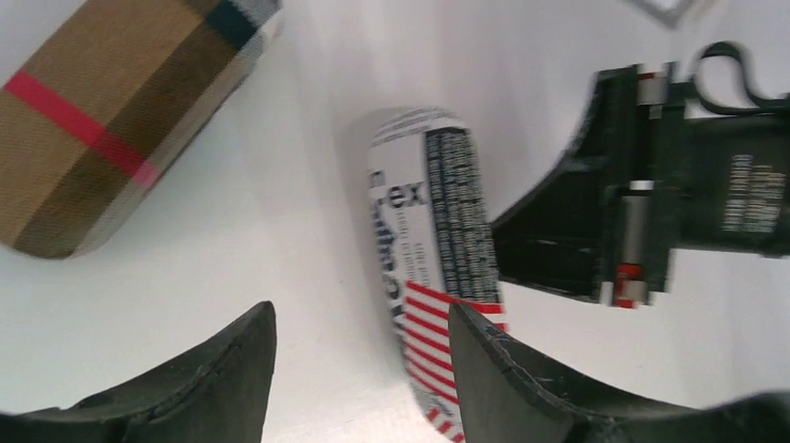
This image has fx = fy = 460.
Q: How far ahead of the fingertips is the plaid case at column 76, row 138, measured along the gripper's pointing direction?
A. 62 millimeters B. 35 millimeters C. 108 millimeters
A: A. 62 millimeters
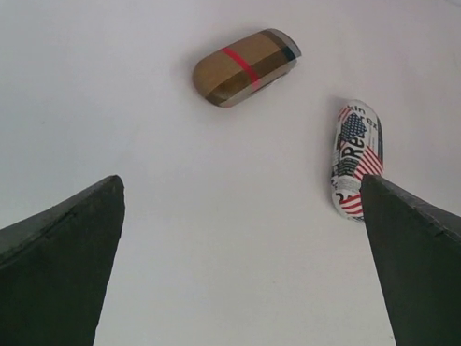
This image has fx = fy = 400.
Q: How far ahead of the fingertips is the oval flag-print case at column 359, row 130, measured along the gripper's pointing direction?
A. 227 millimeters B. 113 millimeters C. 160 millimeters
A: A. 227 millimeters
